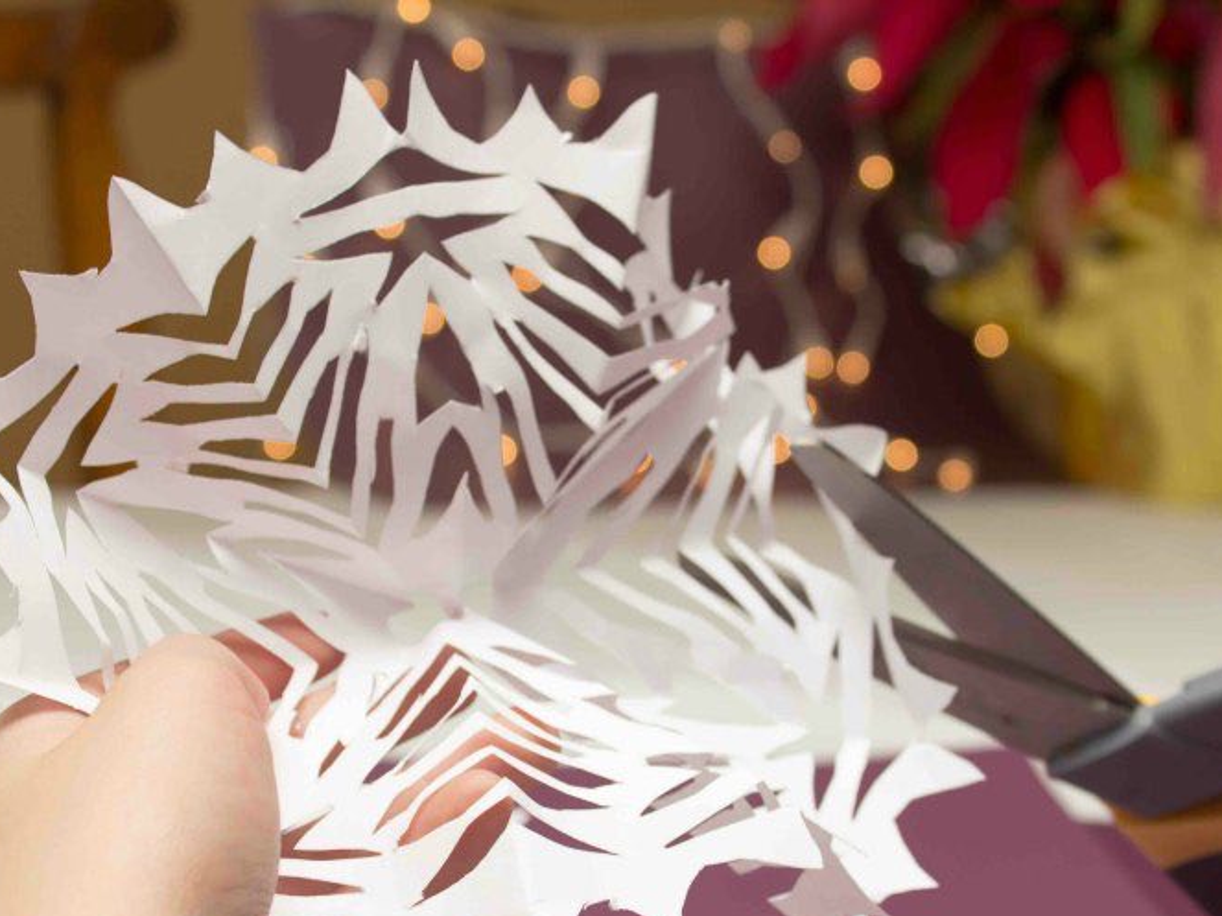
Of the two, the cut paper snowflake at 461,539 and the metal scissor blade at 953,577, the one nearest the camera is the cut paper snowflake.
